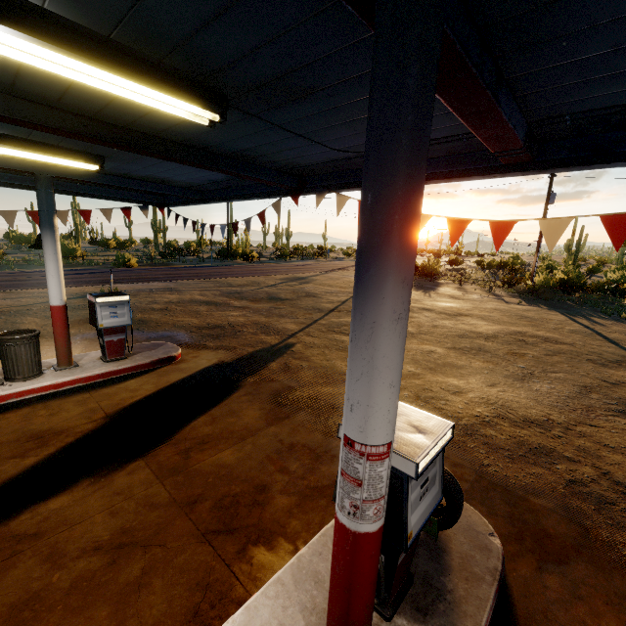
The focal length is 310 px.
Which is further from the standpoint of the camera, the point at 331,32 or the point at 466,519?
the point at 466,519

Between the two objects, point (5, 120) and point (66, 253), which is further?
point (66, 253)

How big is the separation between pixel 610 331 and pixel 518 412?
36.7ft

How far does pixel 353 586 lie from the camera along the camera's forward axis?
174 centimetres

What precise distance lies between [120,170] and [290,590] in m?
7.24

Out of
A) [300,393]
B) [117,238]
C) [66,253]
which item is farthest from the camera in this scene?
[117,238]

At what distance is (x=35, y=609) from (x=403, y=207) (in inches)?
165

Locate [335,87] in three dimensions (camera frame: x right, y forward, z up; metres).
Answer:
(0.19, 2.52, 1.81)

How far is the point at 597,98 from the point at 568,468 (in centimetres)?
486

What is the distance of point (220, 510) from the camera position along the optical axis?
3633 millimetres

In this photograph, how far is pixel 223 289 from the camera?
56.9 ft

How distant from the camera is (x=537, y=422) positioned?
5.93 m

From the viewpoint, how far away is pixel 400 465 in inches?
81.7

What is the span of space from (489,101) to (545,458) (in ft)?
17.2

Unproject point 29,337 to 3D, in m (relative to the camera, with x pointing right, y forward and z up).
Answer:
(-5.39, 5.95, -0.47)

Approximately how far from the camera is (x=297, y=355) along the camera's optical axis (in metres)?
8.83

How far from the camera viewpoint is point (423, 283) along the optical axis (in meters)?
25.9

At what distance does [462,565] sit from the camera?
293cm

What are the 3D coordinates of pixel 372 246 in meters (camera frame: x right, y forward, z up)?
(0.26, 1.38, 0.29)

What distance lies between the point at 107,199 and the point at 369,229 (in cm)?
981

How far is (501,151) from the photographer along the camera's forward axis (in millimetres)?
3213

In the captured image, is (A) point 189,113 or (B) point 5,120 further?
(B) point 5,120

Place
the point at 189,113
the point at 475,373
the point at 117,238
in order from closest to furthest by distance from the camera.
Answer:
the point at 189,113 → the point at 475,373 → the point at 117,238
